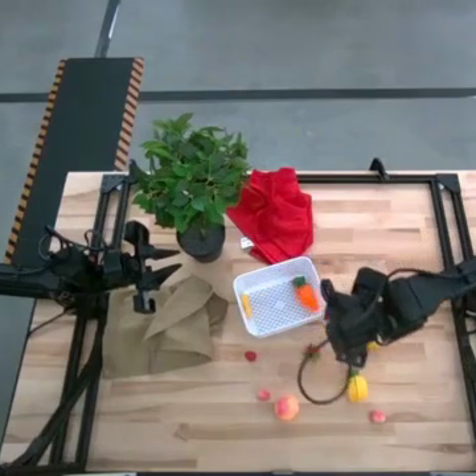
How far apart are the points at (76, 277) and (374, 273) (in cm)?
55.9
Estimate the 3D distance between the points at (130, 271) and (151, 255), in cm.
5.0
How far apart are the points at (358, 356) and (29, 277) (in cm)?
66.0
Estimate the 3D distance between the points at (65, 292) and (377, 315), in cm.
59.0
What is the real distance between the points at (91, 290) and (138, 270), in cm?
10.6
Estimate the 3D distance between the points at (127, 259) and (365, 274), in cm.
46.1
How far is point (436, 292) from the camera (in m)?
0.62
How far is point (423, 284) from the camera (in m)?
0.63
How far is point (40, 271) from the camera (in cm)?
85.0
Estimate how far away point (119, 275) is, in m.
0.78
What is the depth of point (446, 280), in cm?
62.7
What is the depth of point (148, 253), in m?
0.83
